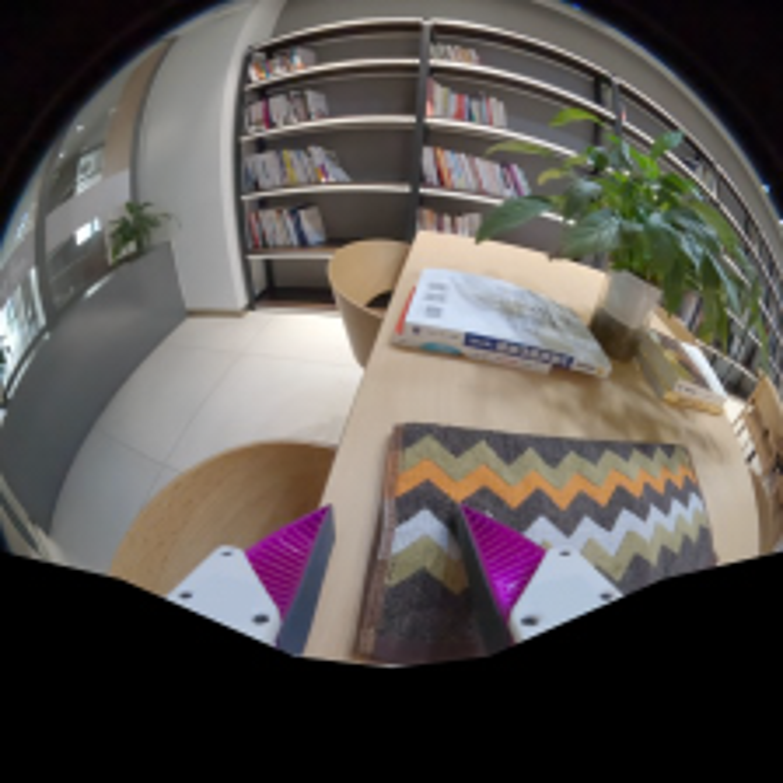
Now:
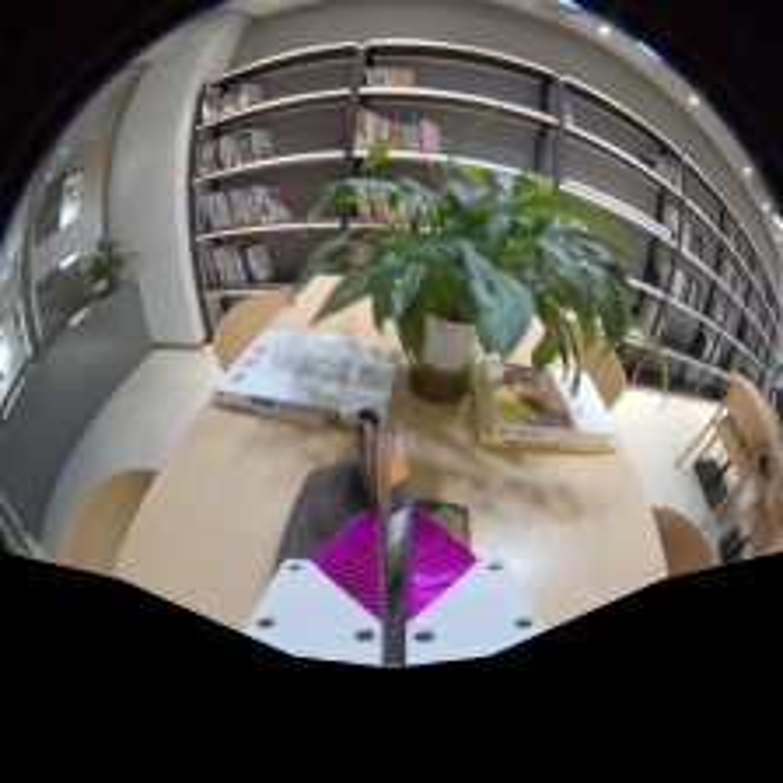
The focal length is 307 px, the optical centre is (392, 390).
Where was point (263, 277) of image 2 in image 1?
[316, 241]
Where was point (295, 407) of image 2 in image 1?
[526, 348]
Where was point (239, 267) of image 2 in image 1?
[290, 229]
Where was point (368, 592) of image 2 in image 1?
on the gripper
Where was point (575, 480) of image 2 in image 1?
[713, 433]
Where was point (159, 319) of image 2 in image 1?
[194, 285]
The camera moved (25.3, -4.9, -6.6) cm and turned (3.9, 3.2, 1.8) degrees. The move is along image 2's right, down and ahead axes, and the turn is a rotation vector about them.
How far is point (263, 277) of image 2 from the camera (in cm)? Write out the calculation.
In image 1: (316, 241)
Lens distortion: too large to triangulate
Estimated depth ≈ 178.0 cm
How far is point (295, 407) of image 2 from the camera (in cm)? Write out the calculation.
In image 1: (526, 348)
Lens distortion: too large to triangulate
Estimated depth ≈ 38.6 cm
